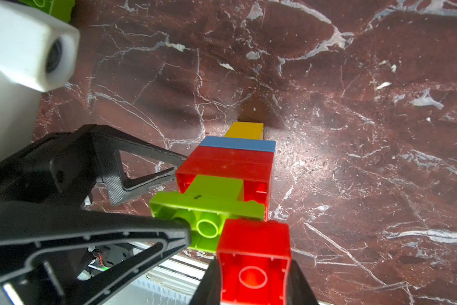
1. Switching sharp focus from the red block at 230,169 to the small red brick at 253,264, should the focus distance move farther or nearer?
nearer
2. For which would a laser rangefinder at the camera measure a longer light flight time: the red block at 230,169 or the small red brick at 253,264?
the red block
